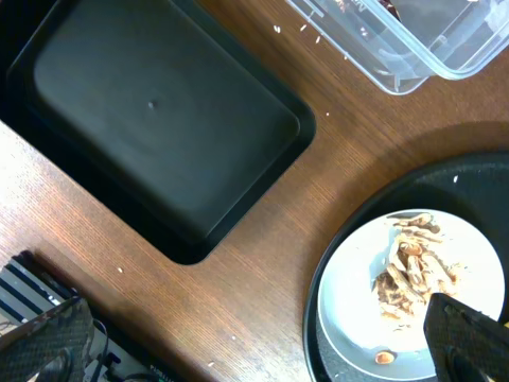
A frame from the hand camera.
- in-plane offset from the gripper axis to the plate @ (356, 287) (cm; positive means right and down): (9.9, 17.7)
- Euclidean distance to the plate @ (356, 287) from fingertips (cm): 29.2
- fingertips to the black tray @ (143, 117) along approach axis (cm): 26.9
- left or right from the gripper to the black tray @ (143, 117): left
